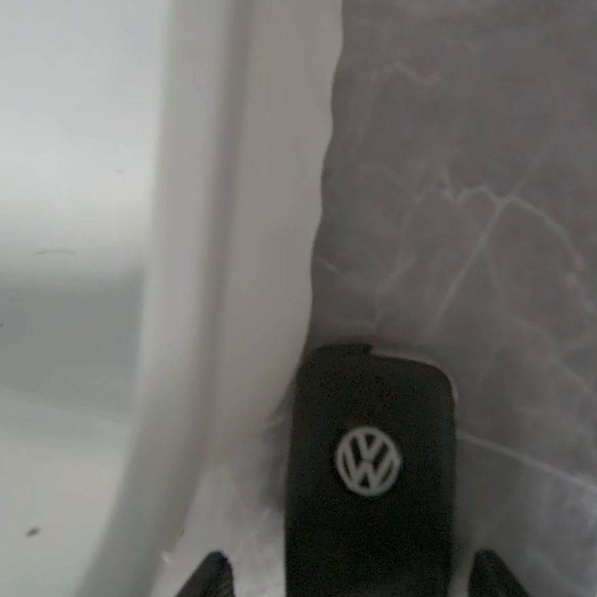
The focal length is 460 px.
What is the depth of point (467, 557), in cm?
9.9
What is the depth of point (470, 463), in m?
0.098
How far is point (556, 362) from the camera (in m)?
0.092
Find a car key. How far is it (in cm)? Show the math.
Location: (370, 463)
Edge pixels: (285, 517), (451, 524)
Apparent span = √((451 - 285)² + (524 - 517)²) = 166 px
Real span ≈ 3.2 cm
Distance from the camera = focal length · real span / apparent span = 460 · 3.2 / 166 = 8.9 cm
